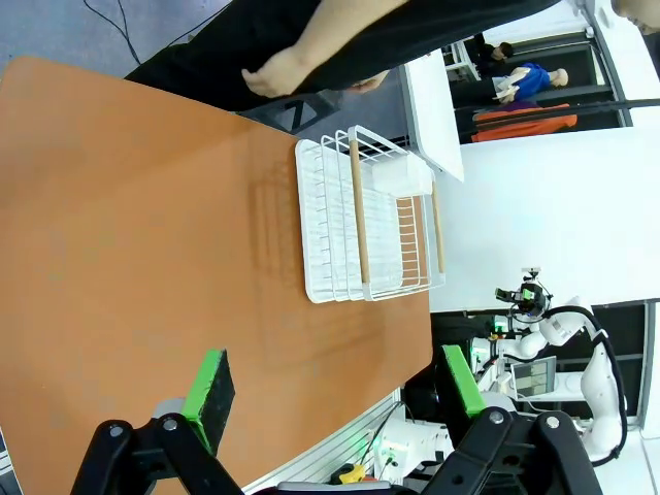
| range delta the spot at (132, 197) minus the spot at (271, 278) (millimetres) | -196 |
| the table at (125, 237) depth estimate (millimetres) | 401 |
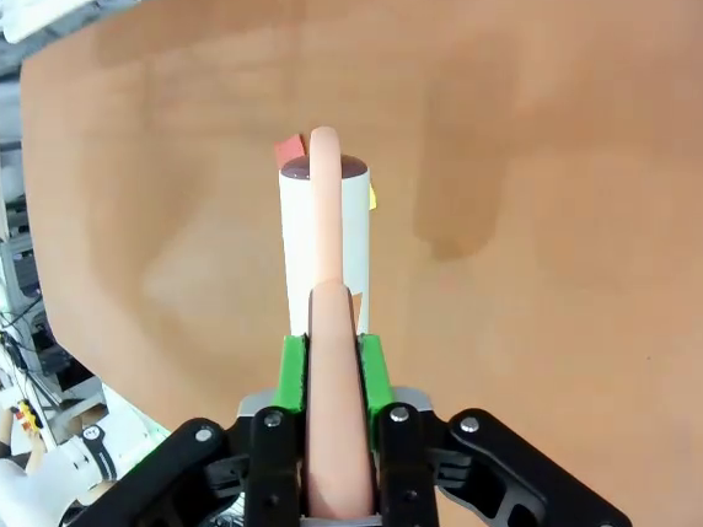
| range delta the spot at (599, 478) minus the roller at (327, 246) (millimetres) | 106 |
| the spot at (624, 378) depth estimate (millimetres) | 253 |
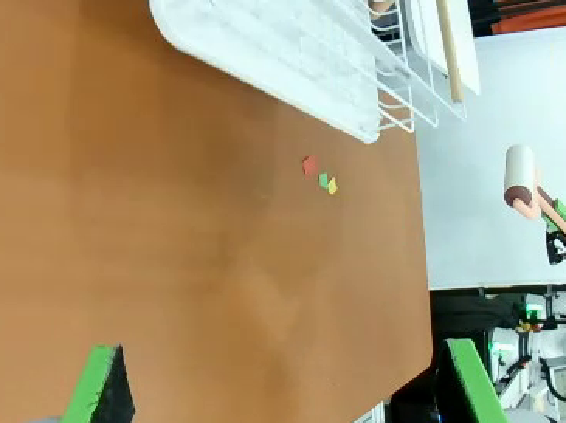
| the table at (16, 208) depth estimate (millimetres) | 432 |
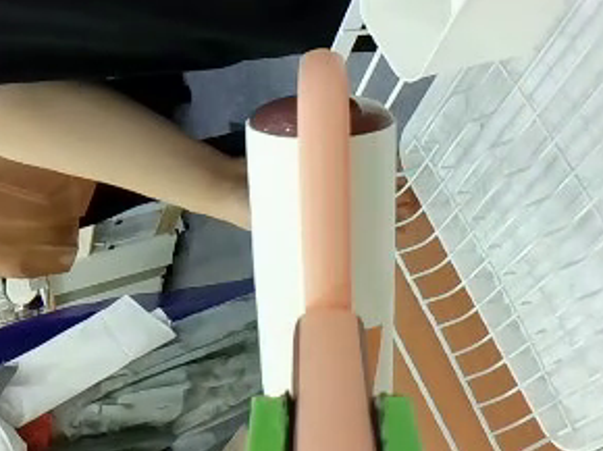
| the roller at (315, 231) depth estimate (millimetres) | 169 |
